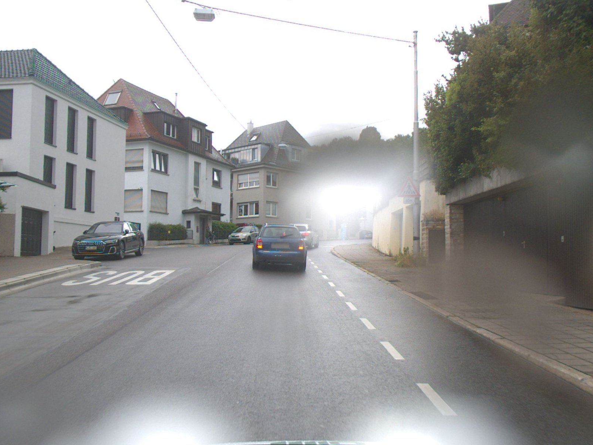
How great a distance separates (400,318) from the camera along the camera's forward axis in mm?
9783

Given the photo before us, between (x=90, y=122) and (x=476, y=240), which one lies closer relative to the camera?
(x=476, y=240)

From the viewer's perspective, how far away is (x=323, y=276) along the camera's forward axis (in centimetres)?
1736

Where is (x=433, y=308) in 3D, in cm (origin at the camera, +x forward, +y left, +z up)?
(1107, -252, -151)

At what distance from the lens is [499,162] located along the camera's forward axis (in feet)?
45.9

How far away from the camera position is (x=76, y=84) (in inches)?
1427

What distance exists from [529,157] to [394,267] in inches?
364

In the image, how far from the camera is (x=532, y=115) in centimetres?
1162

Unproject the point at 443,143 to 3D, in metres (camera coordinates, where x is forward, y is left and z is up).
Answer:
(16.40, -4.01, 2.06)

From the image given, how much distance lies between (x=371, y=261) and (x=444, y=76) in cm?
1004

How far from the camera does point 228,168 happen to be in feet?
189

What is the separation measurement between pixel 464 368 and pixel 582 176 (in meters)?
6.70

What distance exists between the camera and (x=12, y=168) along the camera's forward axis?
28.4 metres

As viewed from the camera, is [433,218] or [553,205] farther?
[433,218]

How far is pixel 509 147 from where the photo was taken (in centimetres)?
1265

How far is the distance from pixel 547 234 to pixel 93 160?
27641 millimetres

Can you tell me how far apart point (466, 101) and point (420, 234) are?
25.9 ft

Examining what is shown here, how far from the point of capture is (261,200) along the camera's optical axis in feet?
209

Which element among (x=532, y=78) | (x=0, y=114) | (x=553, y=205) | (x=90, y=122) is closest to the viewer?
(x=553, y=205)

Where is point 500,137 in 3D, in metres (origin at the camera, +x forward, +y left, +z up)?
(13.80, -4.68, 1.85)

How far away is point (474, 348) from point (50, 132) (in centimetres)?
2779

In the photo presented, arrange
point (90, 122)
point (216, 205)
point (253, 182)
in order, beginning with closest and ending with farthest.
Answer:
1. point (90, 122)
2. point (216, 205)
3. point (253, 182)

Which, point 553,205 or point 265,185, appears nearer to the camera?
point 553,205
